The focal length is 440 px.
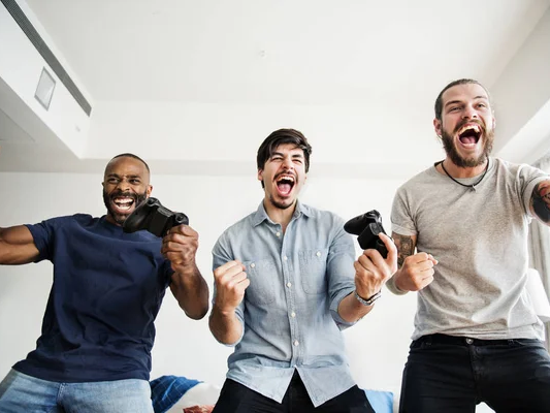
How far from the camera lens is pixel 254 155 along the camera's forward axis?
381 cm

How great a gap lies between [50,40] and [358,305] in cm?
307

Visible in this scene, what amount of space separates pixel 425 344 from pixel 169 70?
2938 millimetres

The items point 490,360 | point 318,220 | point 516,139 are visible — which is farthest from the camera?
point 516,139

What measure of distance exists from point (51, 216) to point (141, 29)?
1.96 m

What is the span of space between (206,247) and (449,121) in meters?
2.73

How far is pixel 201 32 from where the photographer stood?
3135mm

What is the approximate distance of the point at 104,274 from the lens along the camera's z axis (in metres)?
1.70

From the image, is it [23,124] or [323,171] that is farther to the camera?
[323,171]

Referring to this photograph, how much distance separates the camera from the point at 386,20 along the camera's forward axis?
9.80 feet

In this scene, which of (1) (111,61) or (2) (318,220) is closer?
(2) (318,220)

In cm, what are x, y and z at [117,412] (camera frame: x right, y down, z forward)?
(-52, 68, 146)

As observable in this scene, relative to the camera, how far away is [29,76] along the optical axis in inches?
118

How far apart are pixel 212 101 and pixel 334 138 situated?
3.75 ft

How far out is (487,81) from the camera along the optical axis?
3614 mm

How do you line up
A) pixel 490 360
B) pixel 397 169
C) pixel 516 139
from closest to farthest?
pixel 490 360 → pixel 516 139 → pixel 397 169

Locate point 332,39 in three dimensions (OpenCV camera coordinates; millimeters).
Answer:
(417, -1201, 3177)

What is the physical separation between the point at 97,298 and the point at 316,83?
2.63m

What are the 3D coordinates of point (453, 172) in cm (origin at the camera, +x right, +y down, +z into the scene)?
(65, -12, 161)

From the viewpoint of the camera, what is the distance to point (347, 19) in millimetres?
2983

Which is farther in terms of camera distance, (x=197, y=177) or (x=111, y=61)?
(x=197, y=177)

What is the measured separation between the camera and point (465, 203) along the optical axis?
1.51 meters

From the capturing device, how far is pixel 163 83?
146 inches
